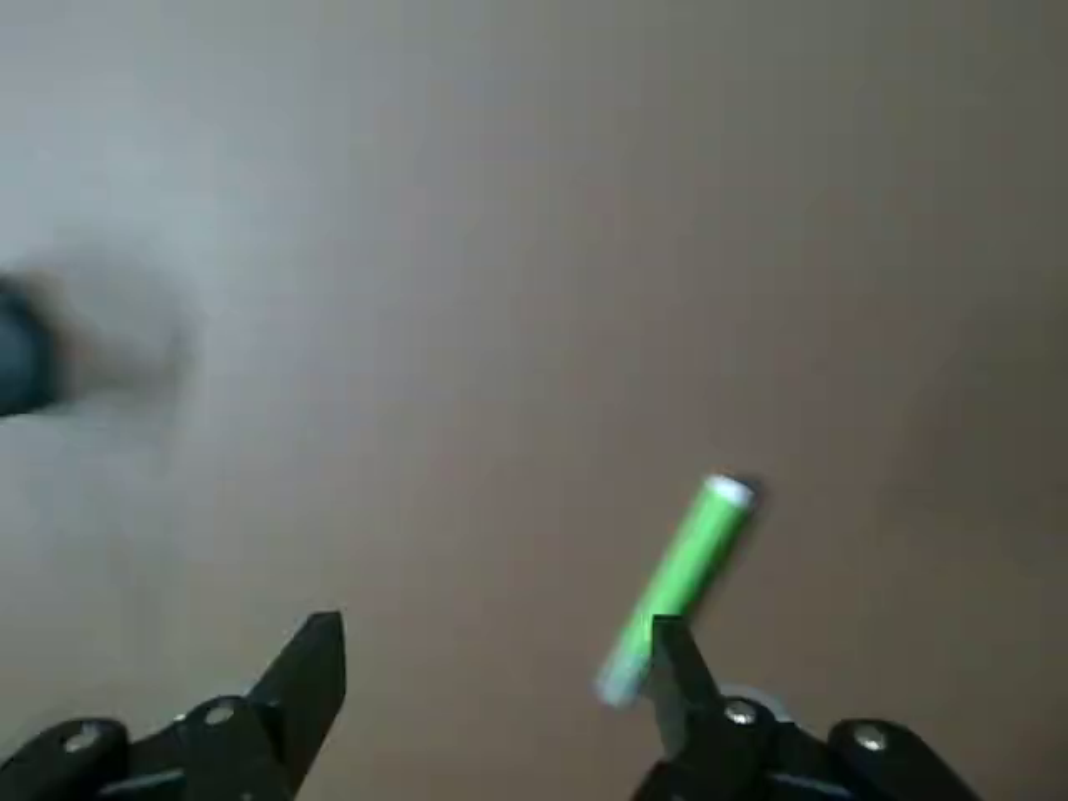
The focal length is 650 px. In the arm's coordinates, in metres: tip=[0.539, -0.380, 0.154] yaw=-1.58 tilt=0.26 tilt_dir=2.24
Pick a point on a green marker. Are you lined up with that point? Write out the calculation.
Green marker: pixel (691, 563)
Going straight down, the gripper lands at: (585, 433)
Offset right in the picture ≈ 0.051 m
Offset up in the picture ≈ -0.059 m
Picture right, in the arm's axes = (cos(yaw), sin(yaw)) = (cos(-1.58), sin(-1.58)) = (-0.009, -1.000)
Picture up, in the arm's axes = (-sin(yaw), cos(yaw)) = (1.000, -0.009)
Move = offset right * picture right + offset up * picture up = 0.051 * (-0.009, -1.000) + (-0.059) * (1.000, -0.009) = (-0.059, -0.050) m
New position = tip + move = (0.539, -0.380) + (-0.059, -0.050) = (0.480, -0.430) m
Length of the move = sqrt((-0.059)^2 + (-0.050)^2) = 0.077 m
Lined up (within 0.02 m)? 0.077 >= 0.02, so no
